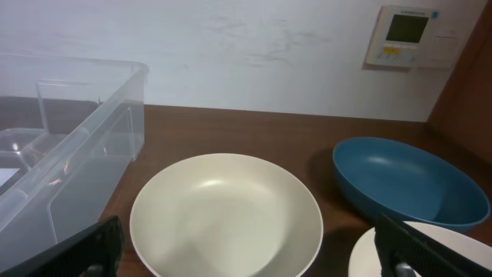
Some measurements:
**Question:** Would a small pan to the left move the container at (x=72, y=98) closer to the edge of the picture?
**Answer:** no

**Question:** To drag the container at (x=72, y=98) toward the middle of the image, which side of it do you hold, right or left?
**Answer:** right

